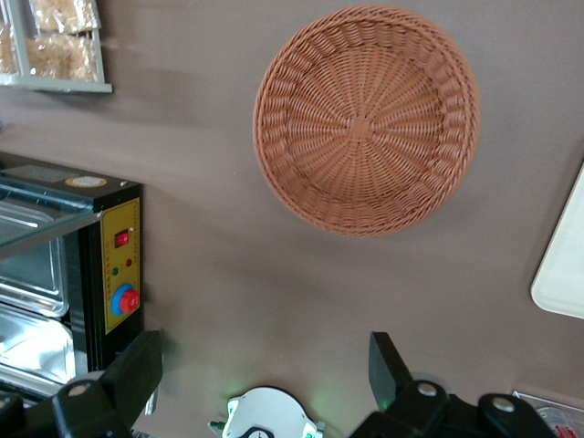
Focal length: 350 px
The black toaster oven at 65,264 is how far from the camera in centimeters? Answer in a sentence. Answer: In camera coordinates, the black toaster oven at 65,264 has a depth of 56.1cm.
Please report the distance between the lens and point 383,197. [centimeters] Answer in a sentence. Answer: The camera sees point 383,197 at a depth of 52.8cm.
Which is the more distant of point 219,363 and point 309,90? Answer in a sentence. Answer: Of point 219,363 and point 309,90, the camera is farther from point 219,363.
